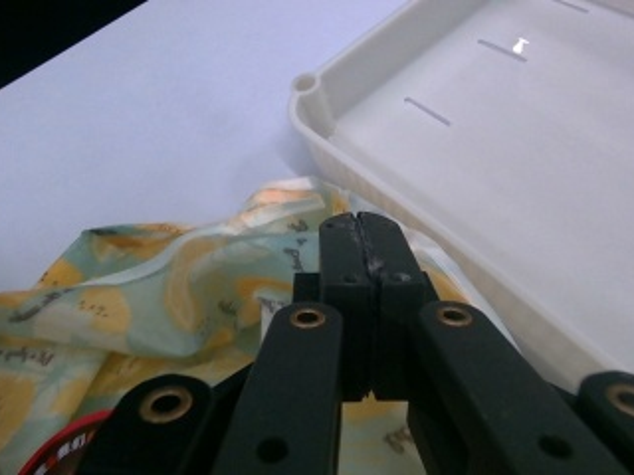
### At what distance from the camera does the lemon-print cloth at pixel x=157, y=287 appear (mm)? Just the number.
184

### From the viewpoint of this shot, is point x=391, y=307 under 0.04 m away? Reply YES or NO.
NO.

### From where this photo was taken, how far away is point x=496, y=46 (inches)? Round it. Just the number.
10

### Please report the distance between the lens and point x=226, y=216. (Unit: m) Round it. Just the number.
0.25

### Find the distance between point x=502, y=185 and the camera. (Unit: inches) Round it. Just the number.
8

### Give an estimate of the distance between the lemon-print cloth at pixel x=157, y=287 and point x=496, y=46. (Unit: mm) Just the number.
240

